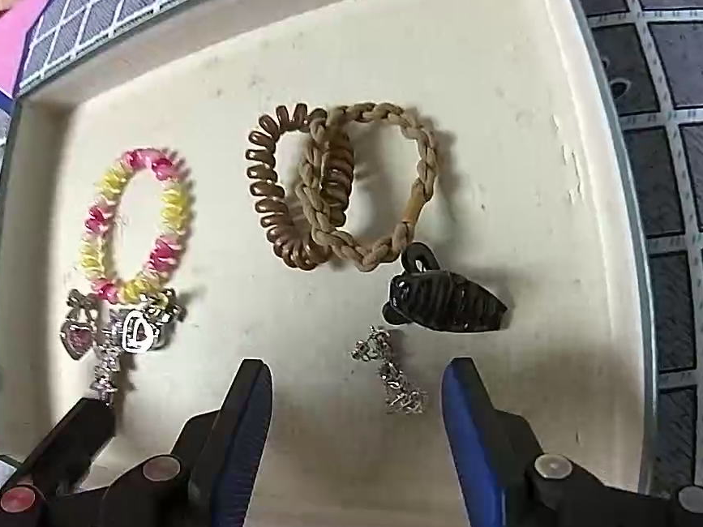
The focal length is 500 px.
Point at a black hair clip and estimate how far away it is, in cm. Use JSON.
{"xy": [428, 297], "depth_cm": 13.7}
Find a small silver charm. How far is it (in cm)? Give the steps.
Location: (405, 396)
Endpoints: (368, 337), (418, 413)
Size in the image = sqrt((418 - 368)^2 + (413 - 337)^2) = 91 px
Actual size: about 3.0 cm
Depth = focal length * actual size / size in the image = 500 * 3.0 / 91 = 16.5 cm
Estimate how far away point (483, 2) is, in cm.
17.2
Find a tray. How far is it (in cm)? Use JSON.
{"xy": [450, 14], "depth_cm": 17.6}
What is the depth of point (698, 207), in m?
0.133
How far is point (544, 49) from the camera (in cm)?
16.0
